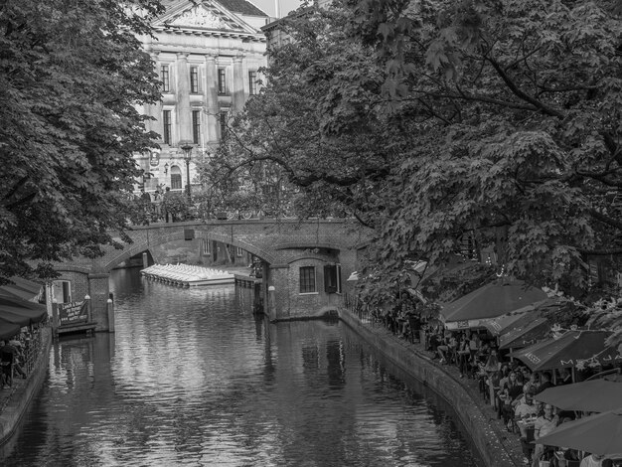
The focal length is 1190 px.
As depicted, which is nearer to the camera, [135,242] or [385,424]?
[385,424]

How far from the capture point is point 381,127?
24422 mm

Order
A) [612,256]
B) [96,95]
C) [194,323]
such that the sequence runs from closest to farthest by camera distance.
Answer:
[612,256], [96,95], [194,323]

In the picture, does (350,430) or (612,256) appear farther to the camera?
(350,430)

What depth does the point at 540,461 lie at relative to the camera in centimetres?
1806

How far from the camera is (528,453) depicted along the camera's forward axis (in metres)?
19.6

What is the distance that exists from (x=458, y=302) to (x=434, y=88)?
24.4 ft

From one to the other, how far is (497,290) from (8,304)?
12863mm

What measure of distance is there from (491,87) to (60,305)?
3299cm

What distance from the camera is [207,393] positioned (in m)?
33.9

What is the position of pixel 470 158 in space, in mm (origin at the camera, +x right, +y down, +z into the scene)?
(2384, -1122, 17828)

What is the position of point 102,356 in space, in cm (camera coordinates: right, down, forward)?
(-763, 450, 4369)

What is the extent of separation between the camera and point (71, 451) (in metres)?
25.7

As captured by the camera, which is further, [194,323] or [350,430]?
[194,323]

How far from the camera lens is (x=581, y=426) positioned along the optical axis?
14.4 m

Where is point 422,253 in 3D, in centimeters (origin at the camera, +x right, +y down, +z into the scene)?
(175, 32, 1864)

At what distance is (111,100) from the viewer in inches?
1053

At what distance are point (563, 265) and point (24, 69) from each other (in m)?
11.3

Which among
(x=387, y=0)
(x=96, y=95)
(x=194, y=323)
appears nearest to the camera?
(x=387, y=0)

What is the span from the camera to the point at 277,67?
108ft

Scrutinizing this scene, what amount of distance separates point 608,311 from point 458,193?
301 centimetres

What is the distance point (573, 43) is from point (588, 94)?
1.18 meters

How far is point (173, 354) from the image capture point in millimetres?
43188
